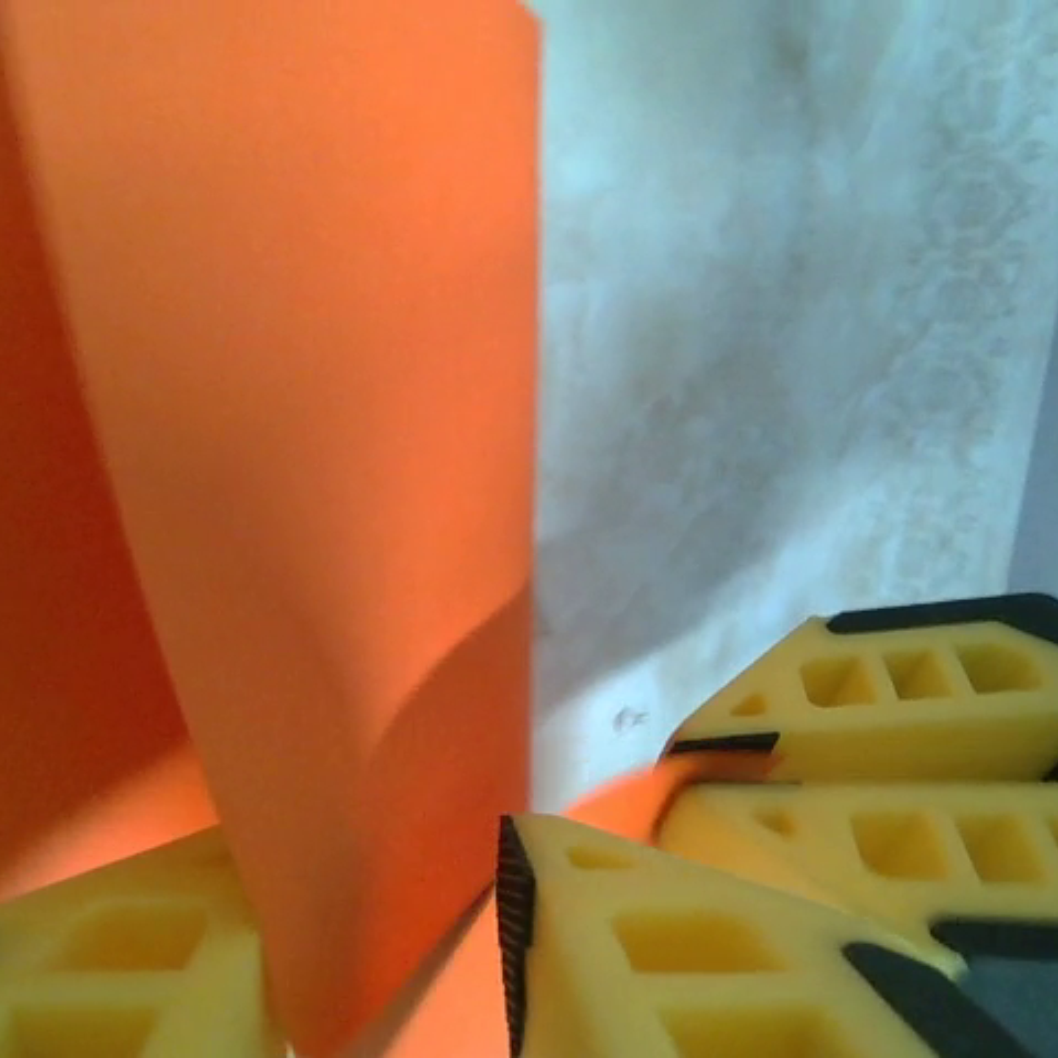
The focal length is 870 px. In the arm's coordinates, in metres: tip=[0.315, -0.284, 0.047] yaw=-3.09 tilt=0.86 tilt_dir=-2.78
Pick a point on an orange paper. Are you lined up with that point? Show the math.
Orange paper: pixel (58, 748)
Where the gripper would land if lowered vertically: (235, 759)
Offset right in the image ≈ -0.023 m
Offset up in the image ≈ 0.009 m
Image right, in the arm's axes = (cos(yaw), sin(yaw)) = (cos(-3.09), sin(-3.09)) = (-0.999, -0.052)
Image up, in the arm's axes = (-sin(yaw), cos(yaw)) = (0.052, -0.999)
Move = offset right · image right + offset up · image up = -0.023 · (-0.999, -0.052) + 0.009 · (0.052, -0.999) = (0.023, -0.008) m
Target = tip + move = (0.315, -0.284) + (0.023, -0.008) = (0.338, -0.292) m
Length of the move = √(0.023² + (-0.008)²) = 0.024 m
Lined up (within 0.02 m)? 0.024 ≥ 0.02, so no
